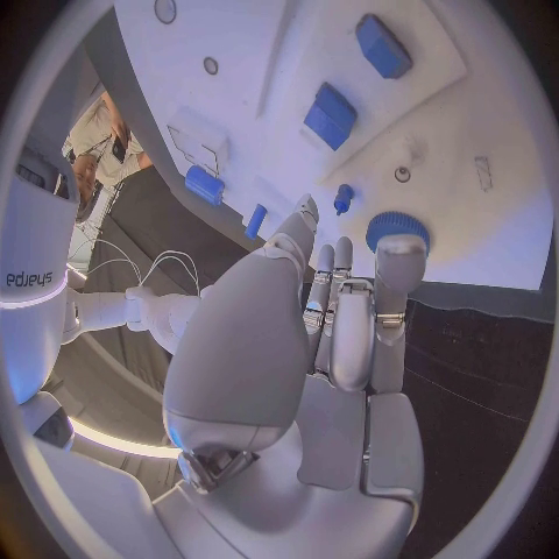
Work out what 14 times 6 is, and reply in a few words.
It is 84

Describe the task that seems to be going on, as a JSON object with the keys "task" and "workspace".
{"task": "handling or assembling small plastic parts", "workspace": "white tabletop"}

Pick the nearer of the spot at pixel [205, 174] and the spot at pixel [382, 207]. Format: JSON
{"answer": "spot at pixel [382, 207]"}

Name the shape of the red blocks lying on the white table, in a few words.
The blocks are blue, not red; they look angular

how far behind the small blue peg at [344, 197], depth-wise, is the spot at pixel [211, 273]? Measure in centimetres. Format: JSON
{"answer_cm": 97.1}

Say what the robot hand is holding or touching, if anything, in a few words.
Possibly touching a round, ridged blue part

